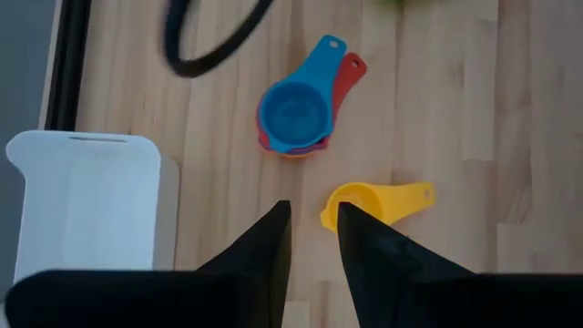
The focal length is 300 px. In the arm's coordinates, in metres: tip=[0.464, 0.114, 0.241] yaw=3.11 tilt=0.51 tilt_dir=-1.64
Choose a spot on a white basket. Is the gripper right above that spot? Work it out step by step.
White basket: at (86, 210)
Where the gripper would land: (298, 215)
Gap right in the image ~ -0.243 m
Gap up in the image ~ 0.004 m
Image right, in the arm's axes = (cos(yaw), sin(yaw)) = (cos(3.11), sin(3.11)) = (-1.000, 0.032)
Image up, in the arm's axes = (-sin(yaw), cos(yaw)) = (-0.032, -1.000)
Move = gap right * image right + gap up * image up = -0.243 * (-1.000, 0.032) + 0.004 * (-0.032, -1.000) = (0.243, -0.012) m
New position = tip + move = (0.464, 0.114) + (0.243, -0.012) = (0.707, 0.102) m
Length of the move = sqrt(0.243**2 + (-0.012)**2) = 0.243 m
Lined up (within 0.02 m)? 0.243 >= 0.02, so no
